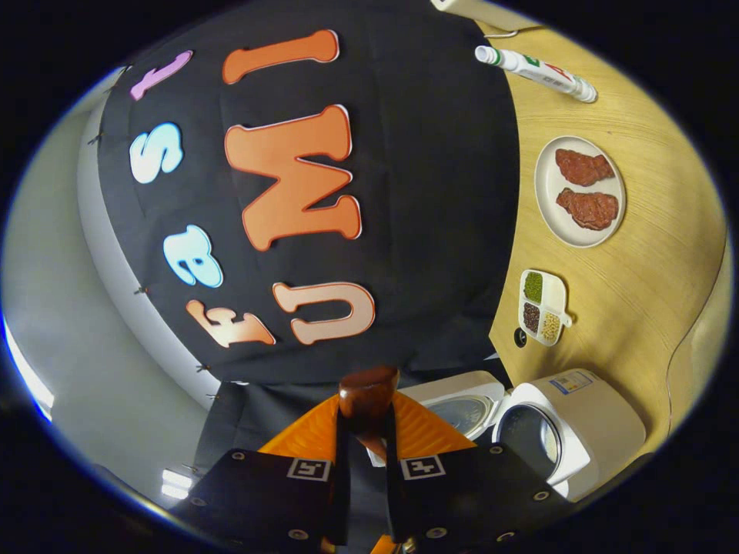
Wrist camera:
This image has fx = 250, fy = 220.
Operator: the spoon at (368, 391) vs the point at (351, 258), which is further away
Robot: The point at (351, 258)
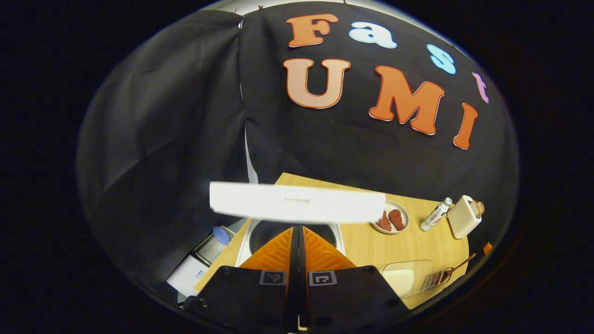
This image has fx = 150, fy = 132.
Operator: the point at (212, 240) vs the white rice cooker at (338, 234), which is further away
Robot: The point at (212, 240)
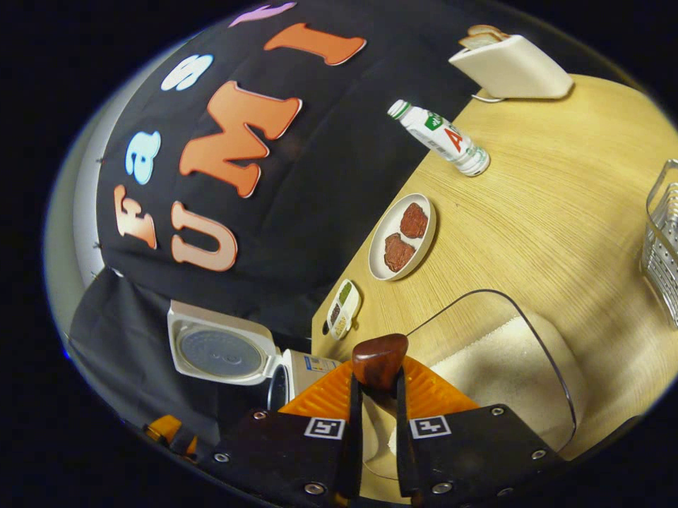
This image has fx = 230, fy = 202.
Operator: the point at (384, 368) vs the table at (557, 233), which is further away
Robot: The table at (557, 233)
